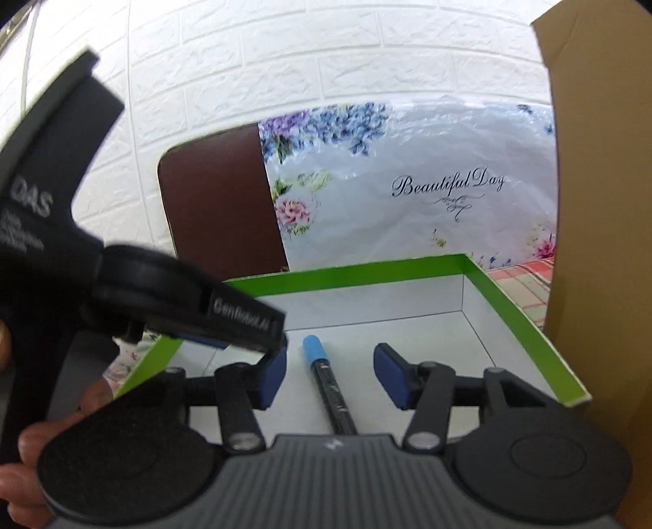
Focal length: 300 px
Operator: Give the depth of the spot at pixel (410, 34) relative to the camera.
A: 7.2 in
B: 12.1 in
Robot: B
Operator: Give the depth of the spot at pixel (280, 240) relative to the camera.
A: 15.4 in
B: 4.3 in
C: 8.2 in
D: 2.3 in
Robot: A
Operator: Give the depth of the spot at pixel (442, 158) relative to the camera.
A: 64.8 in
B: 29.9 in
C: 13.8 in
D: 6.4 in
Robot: C
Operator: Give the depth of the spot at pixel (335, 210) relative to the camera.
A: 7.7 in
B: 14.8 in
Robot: B
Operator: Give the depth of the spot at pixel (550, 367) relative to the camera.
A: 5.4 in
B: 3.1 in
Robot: A
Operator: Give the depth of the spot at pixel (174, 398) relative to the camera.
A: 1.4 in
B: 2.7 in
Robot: B
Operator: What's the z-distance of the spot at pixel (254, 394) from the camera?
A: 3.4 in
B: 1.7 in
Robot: A
